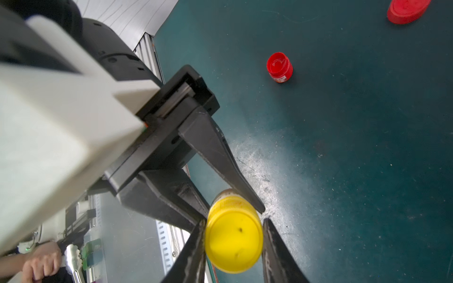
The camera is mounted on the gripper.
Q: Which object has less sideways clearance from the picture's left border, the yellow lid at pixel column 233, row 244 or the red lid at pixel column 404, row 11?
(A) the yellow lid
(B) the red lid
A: A
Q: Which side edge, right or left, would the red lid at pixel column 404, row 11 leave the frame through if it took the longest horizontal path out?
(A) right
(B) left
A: B
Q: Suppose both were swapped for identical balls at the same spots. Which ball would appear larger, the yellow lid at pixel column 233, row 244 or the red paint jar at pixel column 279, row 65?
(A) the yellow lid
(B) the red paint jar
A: A
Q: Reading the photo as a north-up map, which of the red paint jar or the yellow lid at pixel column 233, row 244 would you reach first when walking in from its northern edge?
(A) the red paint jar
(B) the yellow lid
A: A
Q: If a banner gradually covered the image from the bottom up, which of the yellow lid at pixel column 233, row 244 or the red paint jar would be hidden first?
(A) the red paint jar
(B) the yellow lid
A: B
